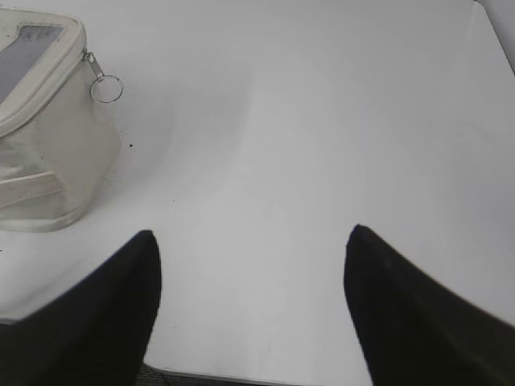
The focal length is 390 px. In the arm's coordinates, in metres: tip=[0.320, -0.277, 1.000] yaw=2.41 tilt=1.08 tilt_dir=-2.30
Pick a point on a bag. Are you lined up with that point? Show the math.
Bag: pixel (59, 141)
Spot straight below the gripper: below the picture
Offset right in the picture: about -0.154 m
Offset up in the picture: about 0.170 m
Picture right, in the arm's axes = (cos(yaw), sin(yaw)) = (cos(2.41), sin(2.41)) = (-0.744, 0.668)
Picture up, in the arm's axes = (-sin(yaw), cos(yaw)) = (-0.668, -0.744)
Move = offset right * picture right + offset up * picture up = -0.154 * (-0.744, 0.668) + 0.170 * (-0.668, -0.744) = (0.001, -0.229) m
Target = tip + move = (0.320, -0.277) + (0.001, -0.229) = (0.321, -0.506) m
Distance to move = sqrt(0.001^2 + (-0.229)^2) = 0.229 m
Lined up (within 0.02 m)? 0.229 >= 0.02, so no
